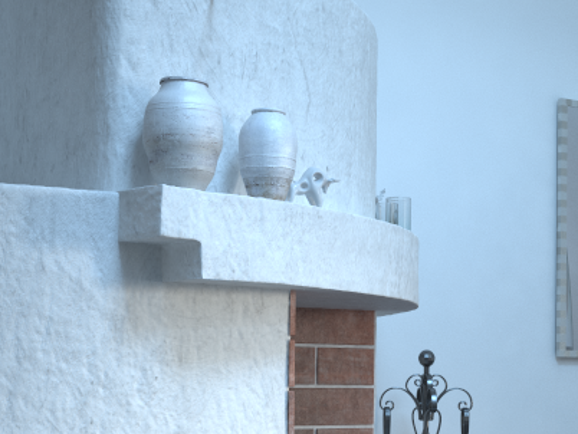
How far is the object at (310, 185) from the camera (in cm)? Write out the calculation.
Endpoints: (289, 200), (337, 179)
Real size ≈ 14.6 cm
Size in pixels = √((337 - 289)² + (200 - 179)²) = 52 px
Focal length ≈ 1280 px
Depth = focal length × real size / size in pixels = 1280 × 14.6 / 52 = 359.4 cm
